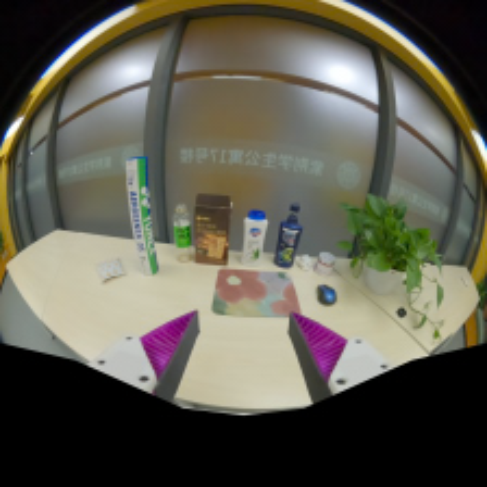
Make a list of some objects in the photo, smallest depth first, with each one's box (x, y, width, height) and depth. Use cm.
1. tall white green box: [126, 157, 33, 119]; 41.9 cm
2. computer mouse: [317, 285, 20, 19]; 53.9 cm
3. white tissue packet: [98, 259, 26, 24]; 54.6 cm
4. floral mouse pad: [213, 270, 87, 47]; 57.2 cm
5. brown box: [193, 193, 37, 72]; 59.1 cm
6. white bottle with blue cap: [241, 209, 26, 56]; 62.1 cm
7. dark blue pump bottle: [274, 202, 28, 65]; 63.5 cm
8. small white container: [313, 252, 22, 24]; 65.1 cm

